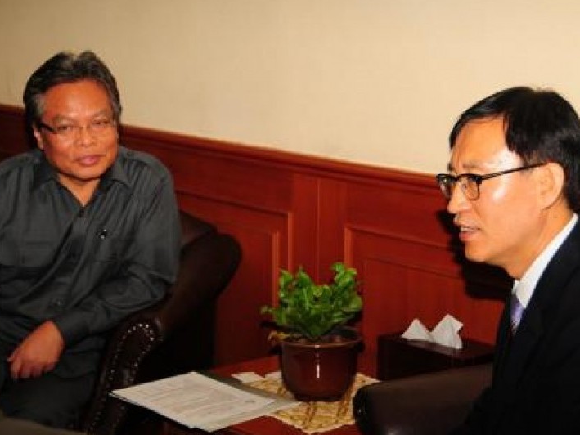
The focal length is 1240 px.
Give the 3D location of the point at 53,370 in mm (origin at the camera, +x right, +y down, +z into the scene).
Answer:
(-795, 516, 4155)

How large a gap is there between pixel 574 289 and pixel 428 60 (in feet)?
4.61

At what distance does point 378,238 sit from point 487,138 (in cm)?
131

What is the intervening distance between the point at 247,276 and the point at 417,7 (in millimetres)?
1364

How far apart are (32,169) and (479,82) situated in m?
1.59

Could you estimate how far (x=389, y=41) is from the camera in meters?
4.06

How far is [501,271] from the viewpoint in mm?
3864

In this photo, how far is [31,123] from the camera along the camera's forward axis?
14.1 ft

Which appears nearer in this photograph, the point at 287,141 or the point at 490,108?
the point at 490,108

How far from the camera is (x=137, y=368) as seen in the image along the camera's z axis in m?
3.92

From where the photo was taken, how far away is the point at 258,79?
458 centimetres

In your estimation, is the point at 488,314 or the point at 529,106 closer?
the point at 529,106

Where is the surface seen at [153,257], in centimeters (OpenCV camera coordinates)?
(-47, 14, 422)

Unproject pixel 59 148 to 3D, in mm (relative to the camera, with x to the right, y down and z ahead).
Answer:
(-782, -234, 4186)

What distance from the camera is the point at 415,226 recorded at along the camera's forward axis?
4.07 metres

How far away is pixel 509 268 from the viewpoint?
2960mm

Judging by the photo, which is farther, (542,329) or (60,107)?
(60,107)

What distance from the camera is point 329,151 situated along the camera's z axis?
14.2ft

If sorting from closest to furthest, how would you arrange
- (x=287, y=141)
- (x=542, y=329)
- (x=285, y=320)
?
(x=542, y=329) → (x=285, y=320) → (x=287, y=141)

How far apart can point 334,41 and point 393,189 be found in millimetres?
562

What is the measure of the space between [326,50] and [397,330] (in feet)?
3.27

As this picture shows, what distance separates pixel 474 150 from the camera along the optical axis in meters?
2.96

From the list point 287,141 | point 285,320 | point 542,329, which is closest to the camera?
point 542,329
